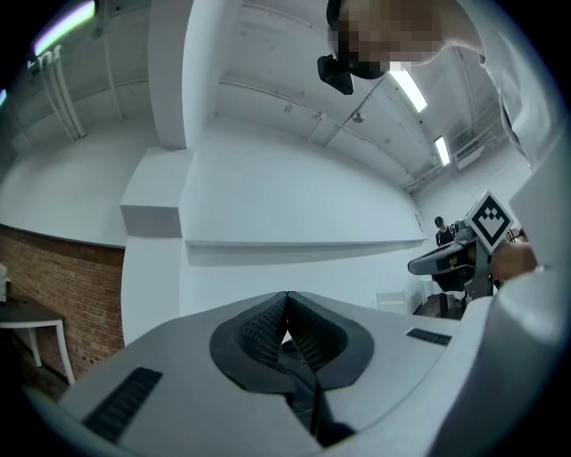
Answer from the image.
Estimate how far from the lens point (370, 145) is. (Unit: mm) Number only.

2028

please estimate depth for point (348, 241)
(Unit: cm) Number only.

135.7

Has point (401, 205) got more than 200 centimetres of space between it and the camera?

Yes

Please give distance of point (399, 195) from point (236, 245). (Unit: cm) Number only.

384.0

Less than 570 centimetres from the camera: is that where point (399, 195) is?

Yes

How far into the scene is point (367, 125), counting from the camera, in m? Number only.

1.823

